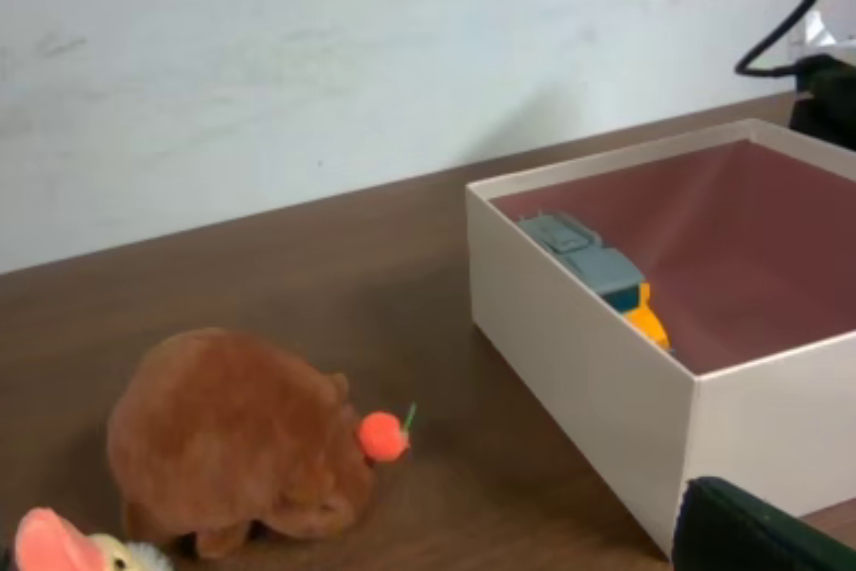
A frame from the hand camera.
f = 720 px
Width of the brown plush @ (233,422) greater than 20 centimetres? No
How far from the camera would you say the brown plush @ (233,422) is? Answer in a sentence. The brown plush @ (233,422) sits 28.3 centimetres from the camera.
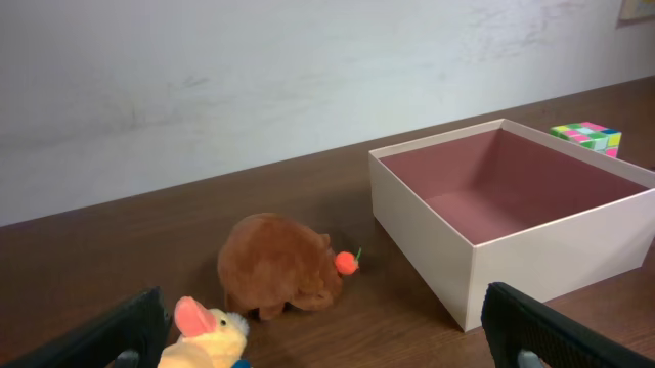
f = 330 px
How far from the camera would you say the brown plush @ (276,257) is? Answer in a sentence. The brown plush @ (276,257) sits 28.3 centimetres from the camera.
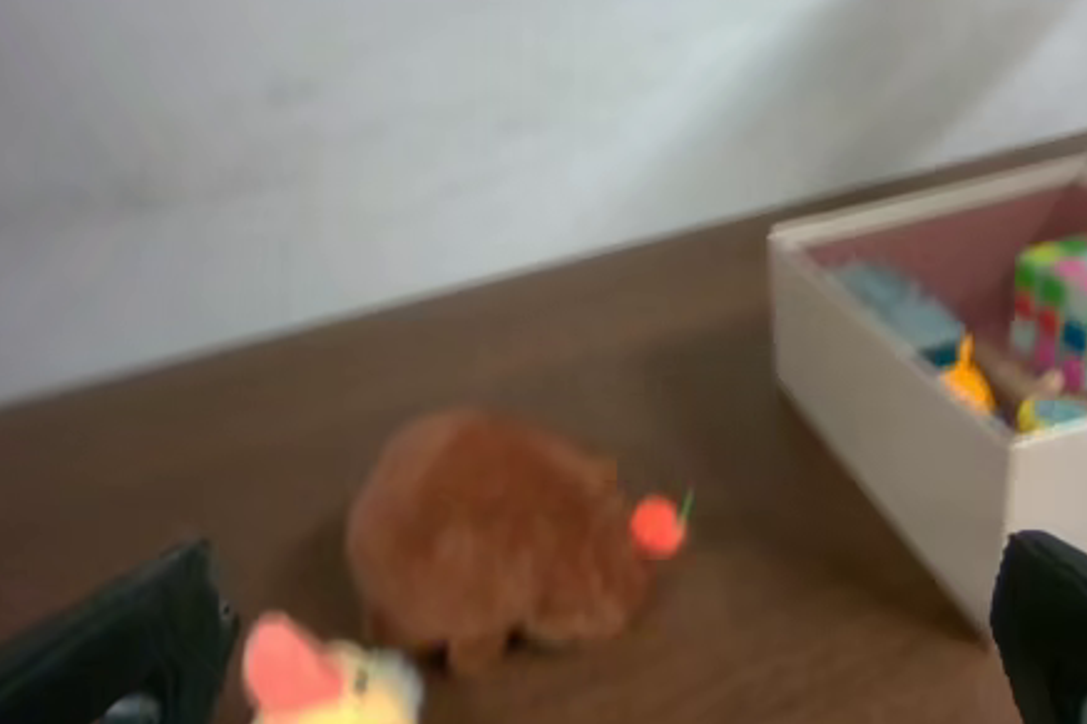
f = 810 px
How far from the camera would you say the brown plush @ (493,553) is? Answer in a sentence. The brown plush @ (493,553) sits 28.5 centimetres from the camera.
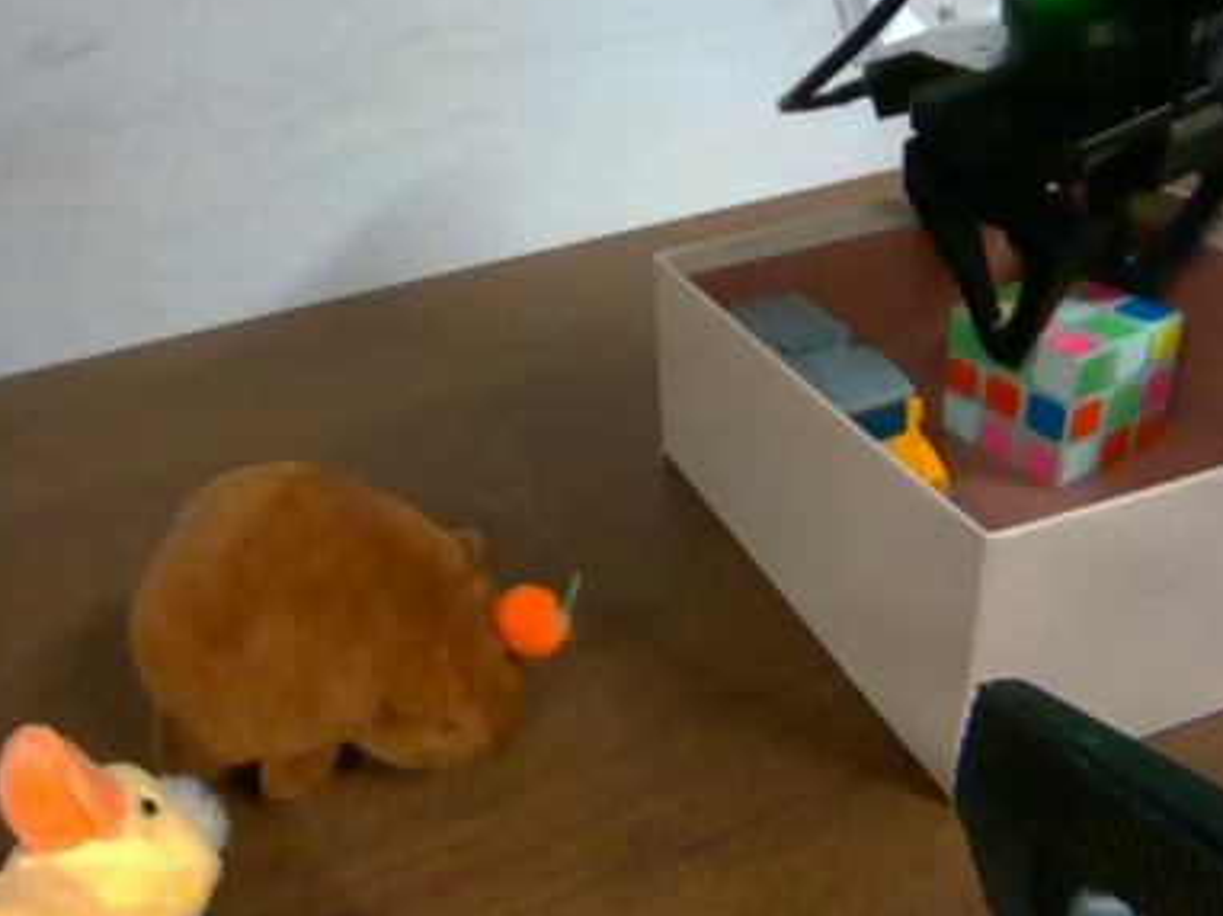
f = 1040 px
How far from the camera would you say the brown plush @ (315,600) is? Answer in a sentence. The brown plush @ (315,600) sits 28.4 centimetres from the camera.
